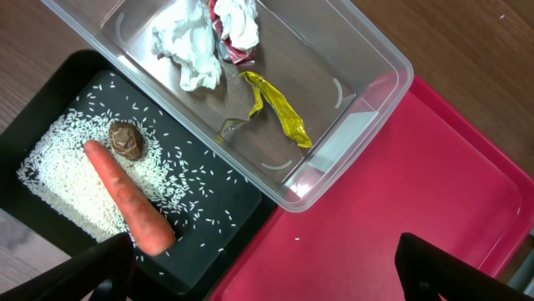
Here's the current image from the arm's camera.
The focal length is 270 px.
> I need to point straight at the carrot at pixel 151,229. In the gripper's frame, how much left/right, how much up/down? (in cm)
Left 12.5 centimetres, down 13.2 centimetres.
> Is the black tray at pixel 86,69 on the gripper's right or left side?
Left.
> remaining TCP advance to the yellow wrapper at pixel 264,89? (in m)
0.226 metres.
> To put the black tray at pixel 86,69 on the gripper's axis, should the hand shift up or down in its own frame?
Up.
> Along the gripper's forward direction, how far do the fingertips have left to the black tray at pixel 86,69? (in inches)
9.4 inches.
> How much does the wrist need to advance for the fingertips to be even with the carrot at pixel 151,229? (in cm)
15.3 centimetres.
